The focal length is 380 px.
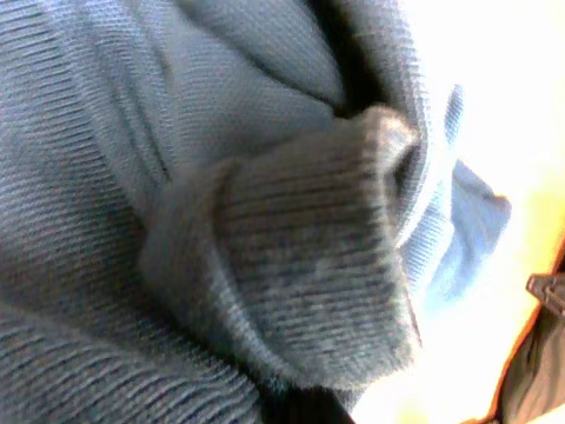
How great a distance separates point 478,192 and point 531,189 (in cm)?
11.2

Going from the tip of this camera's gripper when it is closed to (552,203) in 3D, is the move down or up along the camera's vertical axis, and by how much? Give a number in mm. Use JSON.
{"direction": "up", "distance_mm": 45}

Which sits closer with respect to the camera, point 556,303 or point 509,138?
point 556,303

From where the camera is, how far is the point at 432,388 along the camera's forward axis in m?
0.44

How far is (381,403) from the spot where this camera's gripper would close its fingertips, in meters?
0.35

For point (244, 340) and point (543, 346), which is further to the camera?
point (543, 346)

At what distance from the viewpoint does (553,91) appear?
395 mm

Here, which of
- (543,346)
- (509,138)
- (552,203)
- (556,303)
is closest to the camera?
(556,303)

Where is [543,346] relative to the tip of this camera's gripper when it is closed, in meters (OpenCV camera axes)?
(0.369, 0.155, 0.447)

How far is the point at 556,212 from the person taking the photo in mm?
487

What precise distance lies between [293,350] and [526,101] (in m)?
0.40

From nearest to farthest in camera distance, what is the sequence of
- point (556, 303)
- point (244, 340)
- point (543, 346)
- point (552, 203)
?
point (244, 340) → point (556, 303) → point (552, 203) → point (543, 346)

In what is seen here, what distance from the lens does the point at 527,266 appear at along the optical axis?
48.9cm

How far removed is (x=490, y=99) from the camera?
0.34 meters

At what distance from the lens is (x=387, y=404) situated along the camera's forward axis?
400mm

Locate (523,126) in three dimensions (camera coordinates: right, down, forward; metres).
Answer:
(0.236, -0.084, 0.382)

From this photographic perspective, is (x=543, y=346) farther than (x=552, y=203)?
Yes

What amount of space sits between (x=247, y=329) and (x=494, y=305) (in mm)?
481

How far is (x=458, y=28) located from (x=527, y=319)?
0.44 m

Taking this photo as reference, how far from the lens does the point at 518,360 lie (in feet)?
1.83

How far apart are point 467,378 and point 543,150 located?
29.1cm

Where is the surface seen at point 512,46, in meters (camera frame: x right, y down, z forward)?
(0.199, -0.143, 0.335)

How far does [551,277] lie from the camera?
32.1 centimetres

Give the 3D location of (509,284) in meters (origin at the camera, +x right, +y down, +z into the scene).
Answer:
(0.276, 0.089, 0.474)

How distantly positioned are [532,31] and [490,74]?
0.214 feet

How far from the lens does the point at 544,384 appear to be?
0.57 metres
